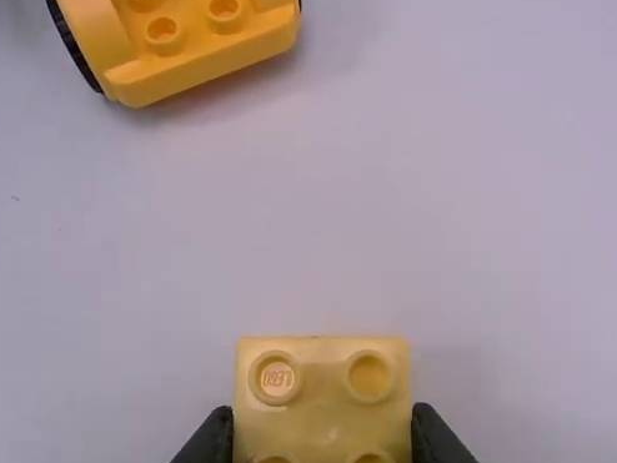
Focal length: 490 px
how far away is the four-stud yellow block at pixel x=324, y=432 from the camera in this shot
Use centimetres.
Around 8.5 cm.
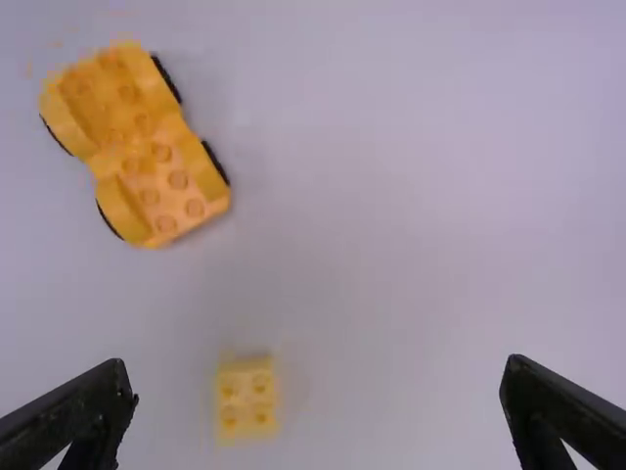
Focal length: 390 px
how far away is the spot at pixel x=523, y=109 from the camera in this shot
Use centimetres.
Around 23.6 cm.
